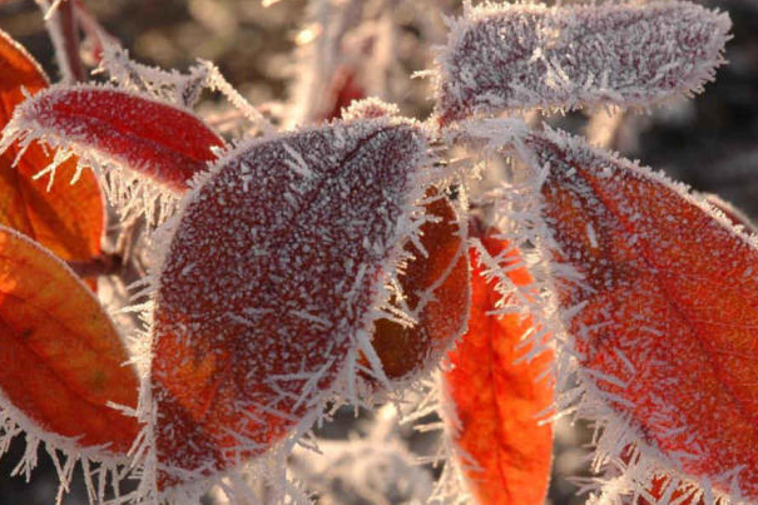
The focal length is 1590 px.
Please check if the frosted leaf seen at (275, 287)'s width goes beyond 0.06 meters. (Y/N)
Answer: N
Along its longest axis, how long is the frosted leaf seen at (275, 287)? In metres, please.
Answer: A ruler laid along the frosted leaf seen at (275, 287) would read about 0.046 meters.
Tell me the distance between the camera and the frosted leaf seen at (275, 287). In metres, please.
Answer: The frosted leaf seen at (275, 287) lies at roughly 0.171 meters from the camera.
